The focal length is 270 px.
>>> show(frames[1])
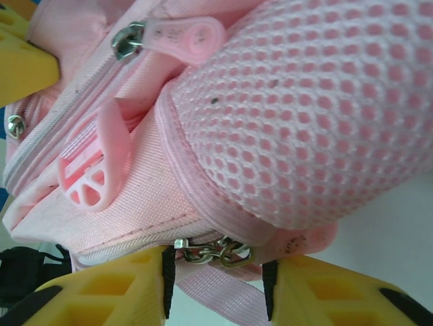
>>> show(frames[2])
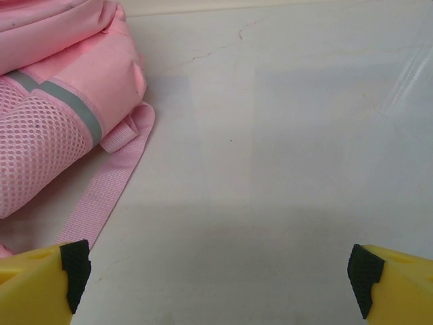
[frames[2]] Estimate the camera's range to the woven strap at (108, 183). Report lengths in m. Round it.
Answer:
0.19 m.
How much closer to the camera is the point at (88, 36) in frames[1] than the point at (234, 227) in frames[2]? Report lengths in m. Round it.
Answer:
0.03 m.
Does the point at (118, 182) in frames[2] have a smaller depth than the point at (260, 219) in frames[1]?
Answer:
No.
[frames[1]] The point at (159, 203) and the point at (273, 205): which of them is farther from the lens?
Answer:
The point at (159, 203).
